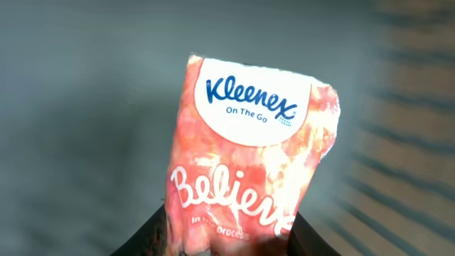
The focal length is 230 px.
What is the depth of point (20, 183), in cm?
16.6
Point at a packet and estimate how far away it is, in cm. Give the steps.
Location: (254, 136)
Opposite edges: (171, 153), (311, 177)
Apparent span = sqrt((311 - 171)^2 + (177 - 153)^2) = 142 px
True span: about 4.7 cm
Distance from the camera = focal length * true span / apparent span = 230 * 4.7 / 142 = 7.6 cm
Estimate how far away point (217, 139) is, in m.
0.076
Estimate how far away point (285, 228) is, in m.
0.071
